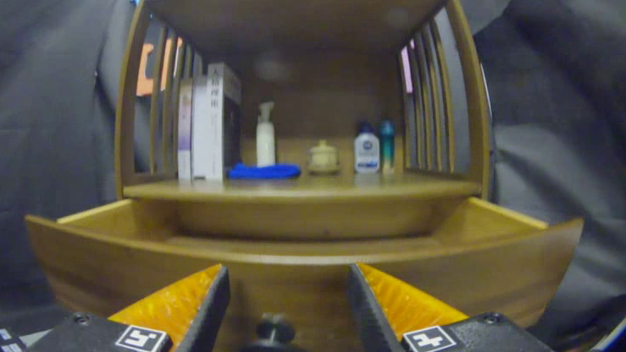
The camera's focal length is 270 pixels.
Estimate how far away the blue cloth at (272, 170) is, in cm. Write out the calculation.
Physical size ~ 14.8 cm
Opposite edges: (229, 171), (301, 170)
Apparent size = sqrt((301 - 229)**2 + (171 - 170)**2) = 72 px
Distance = focal length * physical size / apparent size = 270 * 14.8 / 72 = 55.5 cm
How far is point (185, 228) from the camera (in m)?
0.454
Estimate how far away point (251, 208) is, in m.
0.430
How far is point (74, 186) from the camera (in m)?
0.938
